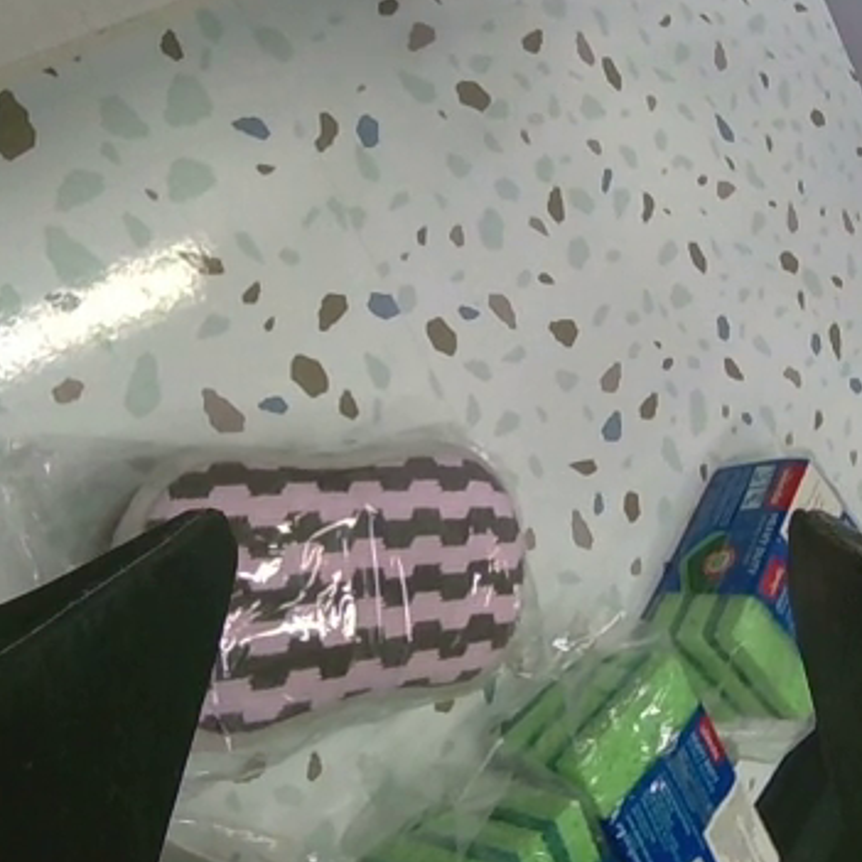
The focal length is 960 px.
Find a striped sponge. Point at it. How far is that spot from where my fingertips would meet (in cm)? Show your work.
Where the fingertips would meet: pixel (505, 524), depth ≈ 14.8 cm
Striped sponge: pixel (610, 715), depth ≈ 38.3 cm
Ahead = object depth - fingertip depth = 38.3 - 14.8 = 23.5 cm
Right of the fingertips ≈ 2.9 cm
Down from the fingertips ≈ 11.6 cm
Straight-line distance = sqrt(ahead^2 + right^2 + down^2) = sqrt(23.5^2 + 2.9^2 + 11.6^2) = 26.4 cm
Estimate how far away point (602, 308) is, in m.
0.52
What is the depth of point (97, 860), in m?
0.10
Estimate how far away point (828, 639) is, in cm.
12.5
